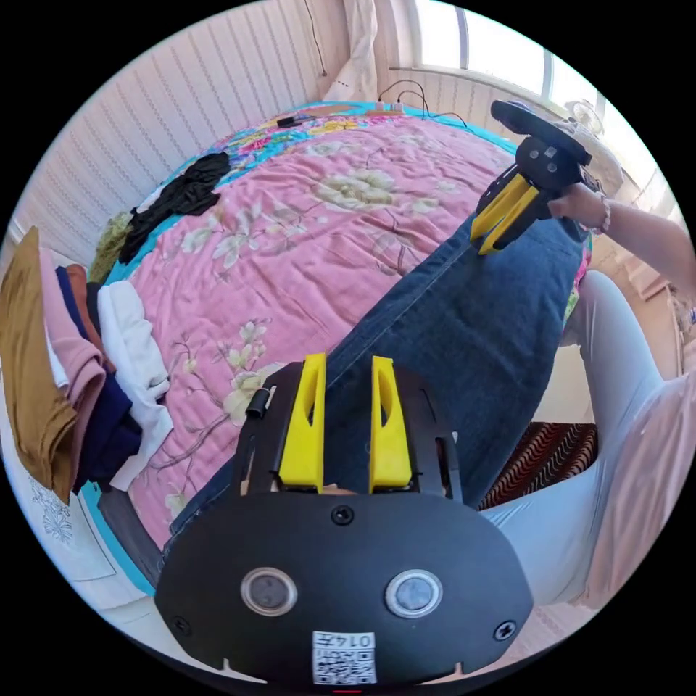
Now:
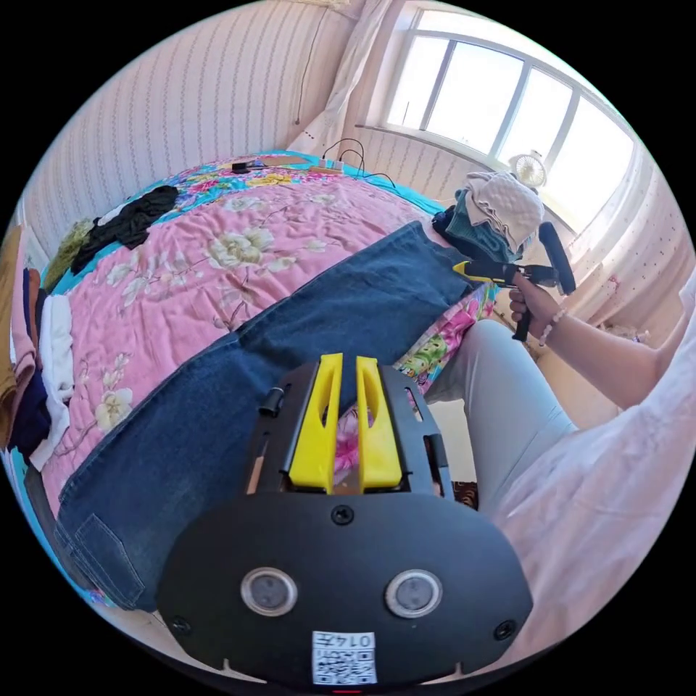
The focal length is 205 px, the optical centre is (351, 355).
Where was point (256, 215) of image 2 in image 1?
[353, 157]
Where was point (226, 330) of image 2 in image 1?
[398, 276]
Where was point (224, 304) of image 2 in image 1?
[381, 248]
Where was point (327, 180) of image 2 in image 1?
[394, 121]
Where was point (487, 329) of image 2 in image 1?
[599, 280]
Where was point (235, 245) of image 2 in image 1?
[350, 187]
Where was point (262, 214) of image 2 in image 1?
[360, 156]
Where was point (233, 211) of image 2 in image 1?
[320, 156]
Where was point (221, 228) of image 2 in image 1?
[319, 172]
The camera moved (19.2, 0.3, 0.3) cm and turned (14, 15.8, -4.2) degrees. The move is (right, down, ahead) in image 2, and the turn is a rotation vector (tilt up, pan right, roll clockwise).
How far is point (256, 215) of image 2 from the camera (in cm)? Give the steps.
Same point in image 1: (353, 157)
Lens distortion: too large to triangulate
Depth by eye ~ 47.1 cm
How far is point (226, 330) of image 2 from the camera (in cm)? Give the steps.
Same point in image 1: (398, 276)
Lens distortion: too large to triangulate
Depth by eye ~ 28.8 cm
